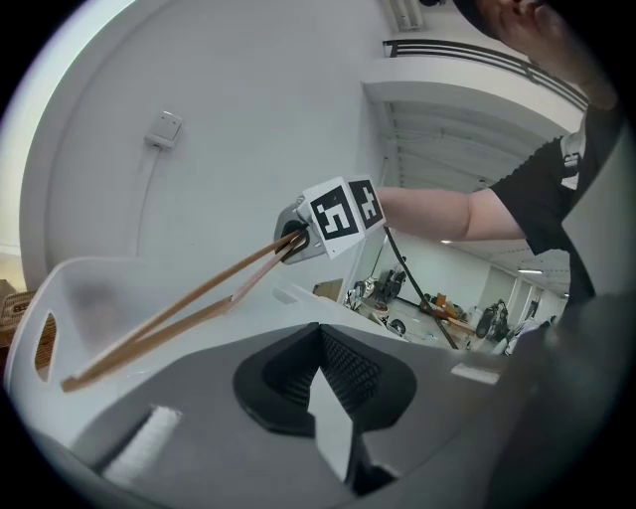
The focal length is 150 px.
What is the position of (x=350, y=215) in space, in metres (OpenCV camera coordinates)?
(0.033, -0.039, 0.150)

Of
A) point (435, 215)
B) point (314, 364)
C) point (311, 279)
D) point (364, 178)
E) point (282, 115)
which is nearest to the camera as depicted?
point (314, 364)

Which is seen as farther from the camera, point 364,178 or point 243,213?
point 243,213

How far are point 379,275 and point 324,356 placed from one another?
5147 mm

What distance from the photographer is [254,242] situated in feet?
2.00

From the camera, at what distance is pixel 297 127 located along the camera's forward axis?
1.898 feet

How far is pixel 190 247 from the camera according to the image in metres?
0.39

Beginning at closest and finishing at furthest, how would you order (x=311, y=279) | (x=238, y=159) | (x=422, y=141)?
1. (x=238, y=159)
2. (x=311, y=279)
3. (x=422, y=141)

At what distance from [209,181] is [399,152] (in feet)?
8.28

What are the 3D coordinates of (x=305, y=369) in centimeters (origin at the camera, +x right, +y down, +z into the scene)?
(-0.8, 7.7, 8.5)

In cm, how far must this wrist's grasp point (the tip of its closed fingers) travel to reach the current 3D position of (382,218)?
14.4

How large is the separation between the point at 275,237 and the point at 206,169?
0.37 metres

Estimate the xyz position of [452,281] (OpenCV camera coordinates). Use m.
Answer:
(4.678, 0.998, 4.138)

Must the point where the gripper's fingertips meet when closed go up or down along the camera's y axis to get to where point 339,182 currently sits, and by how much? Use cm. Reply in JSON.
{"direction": "up", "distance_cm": 12.5}

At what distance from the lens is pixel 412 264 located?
14.910 feet

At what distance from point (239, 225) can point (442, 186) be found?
3165mm

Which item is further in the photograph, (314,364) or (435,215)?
(435,215)

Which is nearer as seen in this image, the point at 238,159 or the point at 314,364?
the point at 314,364

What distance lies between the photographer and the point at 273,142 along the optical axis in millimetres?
518

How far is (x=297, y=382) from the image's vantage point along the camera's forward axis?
0.07 m

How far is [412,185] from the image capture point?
253.8cm

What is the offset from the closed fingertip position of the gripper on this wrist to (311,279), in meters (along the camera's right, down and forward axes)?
(-0.060, 0.158, 1.063)

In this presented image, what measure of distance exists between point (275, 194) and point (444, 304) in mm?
6301

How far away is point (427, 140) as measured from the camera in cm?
139.1

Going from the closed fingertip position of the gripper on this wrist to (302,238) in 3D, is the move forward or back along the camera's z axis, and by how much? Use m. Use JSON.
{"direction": "forward", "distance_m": 0.136}

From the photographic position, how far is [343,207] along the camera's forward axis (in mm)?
152

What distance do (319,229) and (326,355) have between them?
136 mm
